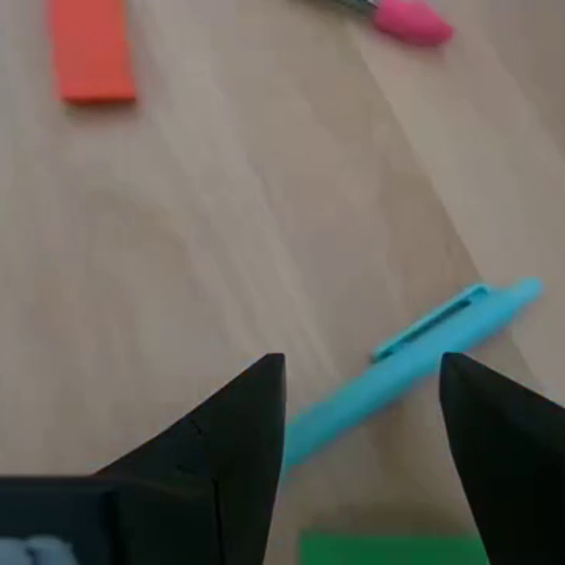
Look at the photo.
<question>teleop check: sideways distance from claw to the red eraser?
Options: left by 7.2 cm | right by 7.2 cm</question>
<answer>left by 7.2 cm</answer>
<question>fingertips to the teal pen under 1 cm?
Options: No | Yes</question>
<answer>No</answer>
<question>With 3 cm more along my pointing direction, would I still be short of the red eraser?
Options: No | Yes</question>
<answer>Yes</answer>
